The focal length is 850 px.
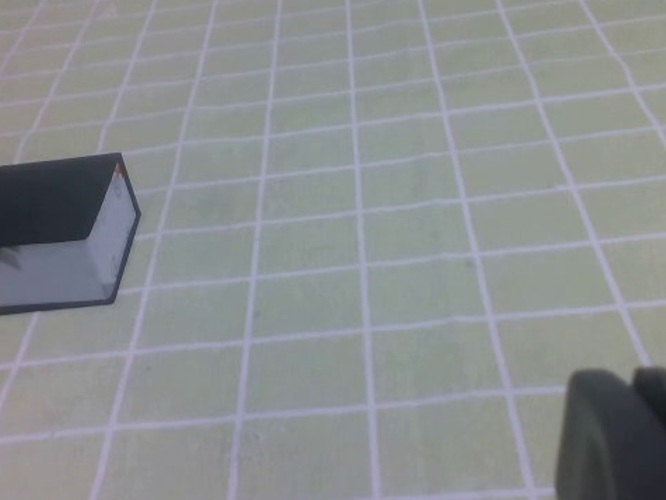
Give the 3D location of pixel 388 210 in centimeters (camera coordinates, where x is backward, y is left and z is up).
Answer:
(-39.0, -2.5, 1.8)

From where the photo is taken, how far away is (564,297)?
0.334 m

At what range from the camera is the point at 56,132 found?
487 millimetres

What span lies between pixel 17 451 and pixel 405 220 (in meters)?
0.188

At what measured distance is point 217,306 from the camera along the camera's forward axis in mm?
358

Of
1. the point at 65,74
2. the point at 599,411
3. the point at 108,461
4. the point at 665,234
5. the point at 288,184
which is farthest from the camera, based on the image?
the point at 65,74

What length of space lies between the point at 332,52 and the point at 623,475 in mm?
448

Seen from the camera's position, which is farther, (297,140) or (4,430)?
(297,140)

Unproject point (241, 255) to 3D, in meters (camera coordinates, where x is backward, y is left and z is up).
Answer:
(-0.381, 0.041, -0.002)

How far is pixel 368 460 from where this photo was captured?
28.8 cm

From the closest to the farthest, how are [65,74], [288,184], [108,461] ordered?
[108,461], [288,184], [65,74]

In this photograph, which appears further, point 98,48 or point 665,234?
point 98,48

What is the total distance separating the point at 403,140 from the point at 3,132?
0.778ft

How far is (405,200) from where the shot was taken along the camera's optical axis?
1.290 ft

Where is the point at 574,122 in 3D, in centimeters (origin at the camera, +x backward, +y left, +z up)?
(-42.1, -11.7, 6.2)

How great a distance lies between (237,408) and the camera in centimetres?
31.4

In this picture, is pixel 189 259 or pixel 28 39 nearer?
pixel 189 259

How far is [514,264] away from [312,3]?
11.54 inches

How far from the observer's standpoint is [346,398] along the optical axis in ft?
1.018

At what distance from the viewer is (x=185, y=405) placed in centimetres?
31.9

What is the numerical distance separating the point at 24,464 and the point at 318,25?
1.116ft

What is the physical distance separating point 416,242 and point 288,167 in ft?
0.295

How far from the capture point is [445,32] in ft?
1.680
